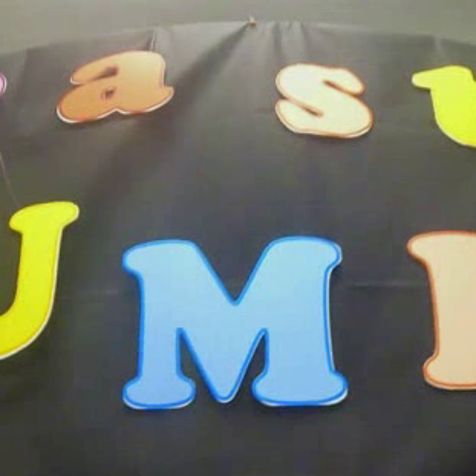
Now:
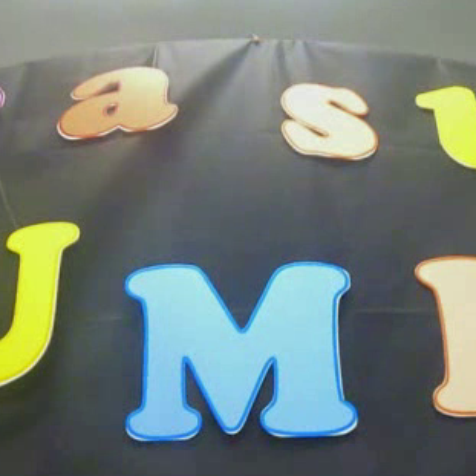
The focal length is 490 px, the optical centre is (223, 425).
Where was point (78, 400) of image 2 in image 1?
[78, 371]
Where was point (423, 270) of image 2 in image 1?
[415, 244]
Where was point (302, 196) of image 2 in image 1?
[295, 173]
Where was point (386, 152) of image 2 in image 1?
[380, 130]
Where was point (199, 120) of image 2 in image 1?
[195, 101]
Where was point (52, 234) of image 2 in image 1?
[53, 213]
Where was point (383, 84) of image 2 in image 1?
[379, 64]
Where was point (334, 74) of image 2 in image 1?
[330, 54]
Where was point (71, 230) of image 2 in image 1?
[70, 209]
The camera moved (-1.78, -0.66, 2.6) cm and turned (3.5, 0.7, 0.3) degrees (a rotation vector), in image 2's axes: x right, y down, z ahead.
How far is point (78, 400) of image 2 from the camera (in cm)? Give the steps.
Same point in image 1: (78, 371)
Lens distortion: too large to triangulate
Depth by eye ≈ 71.6 cm
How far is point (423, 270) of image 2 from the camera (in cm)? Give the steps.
Same point in image 1: (415, 244)
Lens distortion: too large to triangulate
Depth by eye ≈ 69.8 cm
